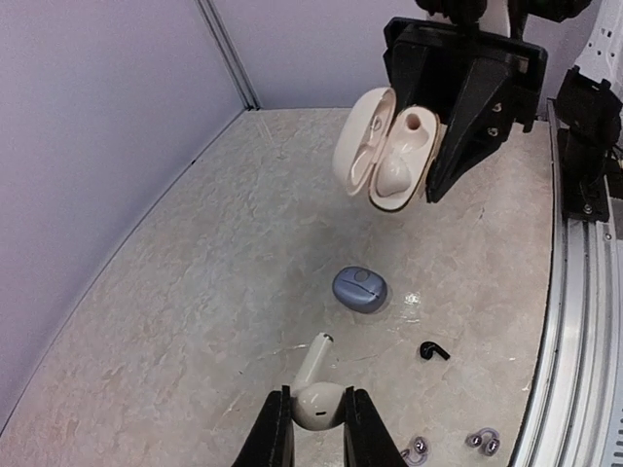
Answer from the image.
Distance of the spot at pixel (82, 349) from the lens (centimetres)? The spot at pixel (82, 349) sits about 46.7 centimetres away.
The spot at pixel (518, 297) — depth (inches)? Looks like 12.7 inches.
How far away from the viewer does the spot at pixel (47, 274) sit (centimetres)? 51.4 centimetres or so.
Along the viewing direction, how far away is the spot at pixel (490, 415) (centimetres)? About 25.6 centimetres from the camera.
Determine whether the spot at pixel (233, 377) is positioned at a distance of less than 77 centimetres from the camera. yes
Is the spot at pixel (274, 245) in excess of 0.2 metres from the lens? yes
